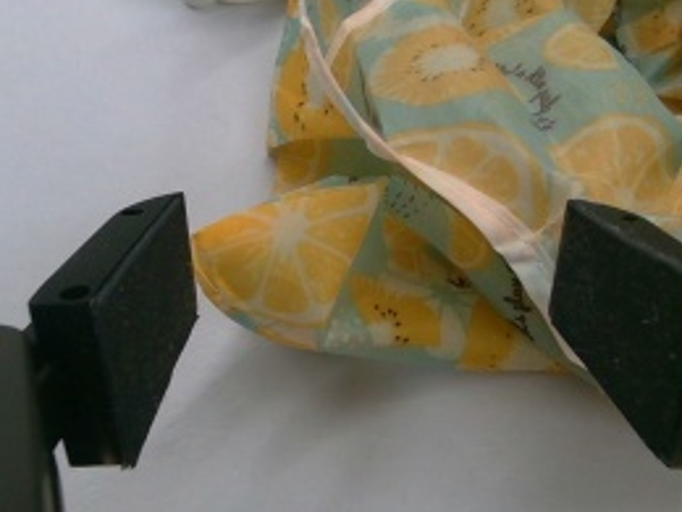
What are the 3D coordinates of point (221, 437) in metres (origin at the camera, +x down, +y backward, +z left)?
(0.052, -0.162, 0.034)

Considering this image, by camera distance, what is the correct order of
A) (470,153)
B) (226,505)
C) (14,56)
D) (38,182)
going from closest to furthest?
(470,153), (226,505), (38,182), (14,56)

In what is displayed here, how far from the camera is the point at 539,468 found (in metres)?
0.17

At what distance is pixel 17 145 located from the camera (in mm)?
210

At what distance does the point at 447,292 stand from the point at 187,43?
16.5 cm

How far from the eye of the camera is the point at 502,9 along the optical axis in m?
0.20

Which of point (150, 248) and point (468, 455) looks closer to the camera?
point (150, 248)

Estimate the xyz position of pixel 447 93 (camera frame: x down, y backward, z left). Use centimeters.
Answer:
(-4.0, -14.1, -2.6)

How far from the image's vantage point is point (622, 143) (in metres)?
0.13

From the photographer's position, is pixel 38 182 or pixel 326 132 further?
pixel 38 182

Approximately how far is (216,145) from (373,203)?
0.333 feet

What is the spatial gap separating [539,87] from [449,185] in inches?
2.24

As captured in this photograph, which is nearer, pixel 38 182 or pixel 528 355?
pixel 528 355

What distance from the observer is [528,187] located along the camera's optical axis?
115 mm

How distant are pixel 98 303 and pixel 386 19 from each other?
0.14 meters

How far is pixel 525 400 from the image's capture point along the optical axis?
17.7 centimetres

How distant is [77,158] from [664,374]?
0.20 m

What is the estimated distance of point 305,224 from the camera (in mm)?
136

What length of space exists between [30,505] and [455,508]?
0.13m

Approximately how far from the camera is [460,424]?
170 millimetres

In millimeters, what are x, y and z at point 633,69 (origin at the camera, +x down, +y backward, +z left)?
(-51, -153, -79)

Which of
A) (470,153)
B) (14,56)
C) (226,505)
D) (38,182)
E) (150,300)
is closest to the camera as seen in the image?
(150,300)

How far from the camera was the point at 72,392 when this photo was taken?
7.7 centimetres
